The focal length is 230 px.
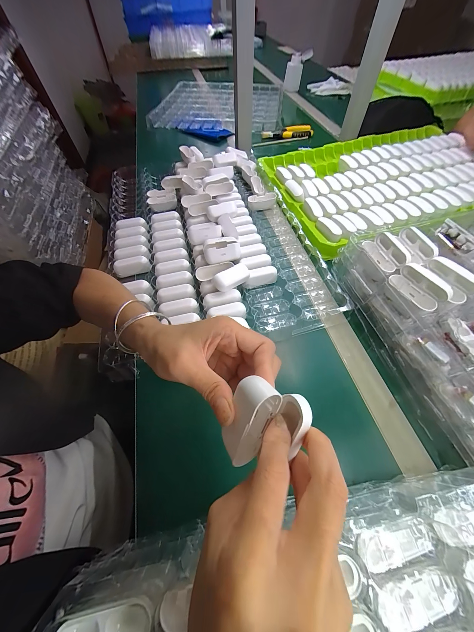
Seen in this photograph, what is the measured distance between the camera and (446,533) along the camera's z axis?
185mm

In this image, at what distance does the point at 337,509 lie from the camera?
10.5 centimetres

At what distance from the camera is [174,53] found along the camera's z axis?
1.268m

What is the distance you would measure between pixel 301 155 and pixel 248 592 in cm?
80.8

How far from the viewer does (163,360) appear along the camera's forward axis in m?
0.180

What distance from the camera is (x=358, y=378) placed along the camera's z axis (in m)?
0.320

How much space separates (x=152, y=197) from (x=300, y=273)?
38.8cm

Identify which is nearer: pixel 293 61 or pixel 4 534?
pixel 4 534

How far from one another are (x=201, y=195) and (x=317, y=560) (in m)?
0.540

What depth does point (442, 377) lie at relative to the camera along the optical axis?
10.91 inches

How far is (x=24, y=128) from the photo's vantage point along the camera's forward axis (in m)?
0.710

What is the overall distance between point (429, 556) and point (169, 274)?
438mm

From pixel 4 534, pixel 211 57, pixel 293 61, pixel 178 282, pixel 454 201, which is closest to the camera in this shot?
pixel 4 534

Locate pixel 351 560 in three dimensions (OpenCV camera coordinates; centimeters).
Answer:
(8.4, 17.8, 16.5)

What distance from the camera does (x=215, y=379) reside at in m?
0.174

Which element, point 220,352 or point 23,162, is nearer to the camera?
point 220,352

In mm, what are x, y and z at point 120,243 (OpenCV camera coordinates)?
(-229, -144, 447)

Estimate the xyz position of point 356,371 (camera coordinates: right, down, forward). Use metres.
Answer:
(0.171, 0.080, 0.325)

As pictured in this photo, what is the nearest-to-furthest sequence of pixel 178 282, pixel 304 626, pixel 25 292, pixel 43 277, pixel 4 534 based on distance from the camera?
pixel 304 626 → pixel 4 534 → pixel 25 292 → pixel 43 277 → pixel 178 282

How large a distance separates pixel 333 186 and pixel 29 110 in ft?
3.352

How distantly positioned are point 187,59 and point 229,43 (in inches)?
9.69

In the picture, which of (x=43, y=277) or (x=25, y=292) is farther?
(x=43, y=277)

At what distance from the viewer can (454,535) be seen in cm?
18.4
